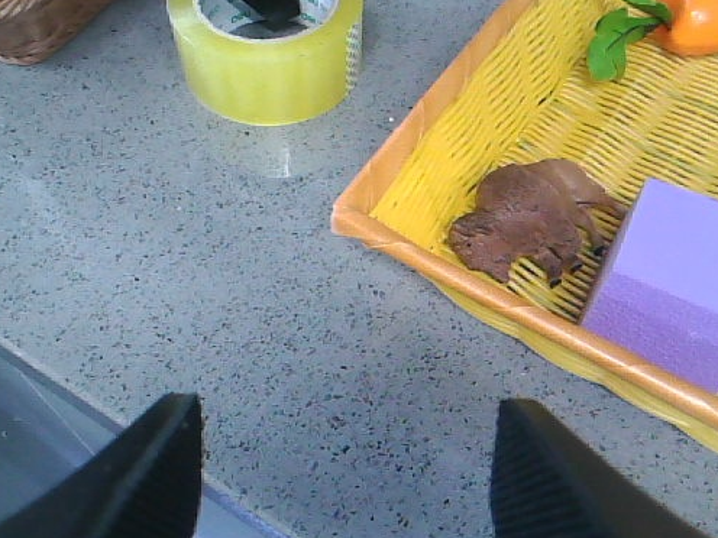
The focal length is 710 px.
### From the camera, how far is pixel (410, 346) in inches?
Pixel (410, 346) sits about 13.3 inches away.

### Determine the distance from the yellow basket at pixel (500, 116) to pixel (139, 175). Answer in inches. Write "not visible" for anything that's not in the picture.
About 7.7 inches.

